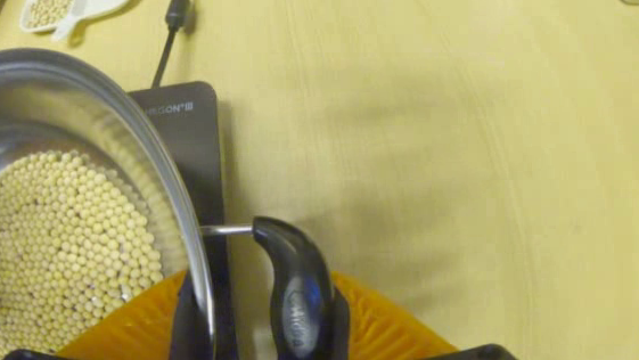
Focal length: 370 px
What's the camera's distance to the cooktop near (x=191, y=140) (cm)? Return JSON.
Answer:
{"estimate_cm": 20.3}
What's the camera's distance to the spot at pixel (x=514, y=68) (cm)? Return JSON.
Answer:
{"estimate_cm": 29.1}
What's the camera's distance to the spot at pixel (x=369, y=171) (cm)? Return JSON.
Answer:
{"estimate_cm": 26.2}
